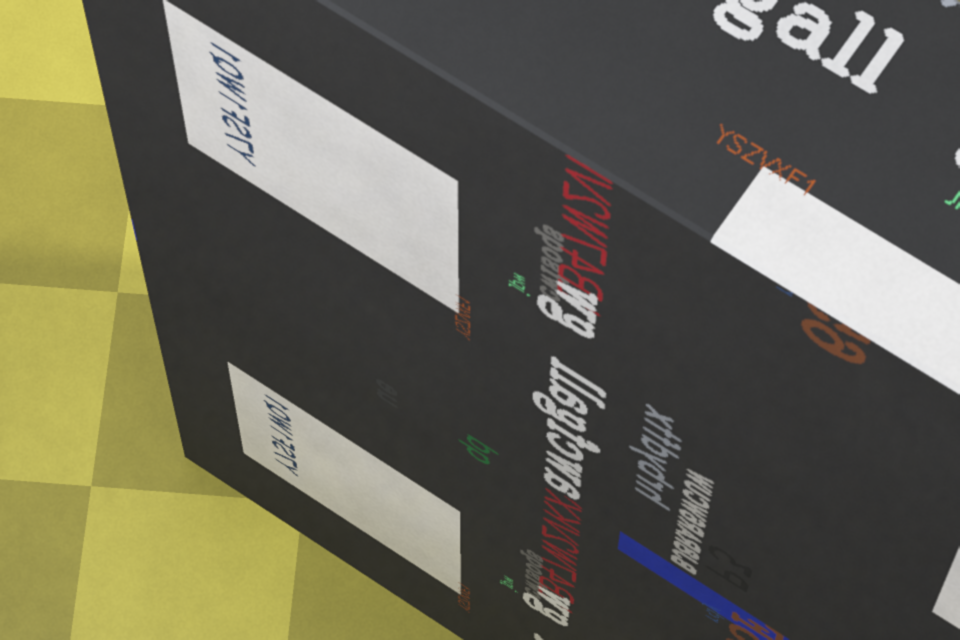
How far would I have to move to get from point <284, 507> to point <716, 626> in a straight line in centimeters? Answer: 15.1
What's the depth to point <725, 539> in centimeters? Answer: 58.5
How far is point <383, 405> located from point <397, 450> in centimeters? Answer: 2.1
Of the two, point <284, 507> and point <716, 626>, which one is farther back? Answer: point <284, 507>
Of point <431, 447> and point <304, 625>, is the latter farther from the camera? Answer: yes
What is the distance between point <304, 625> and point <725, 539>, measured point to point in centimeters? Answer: 18.7
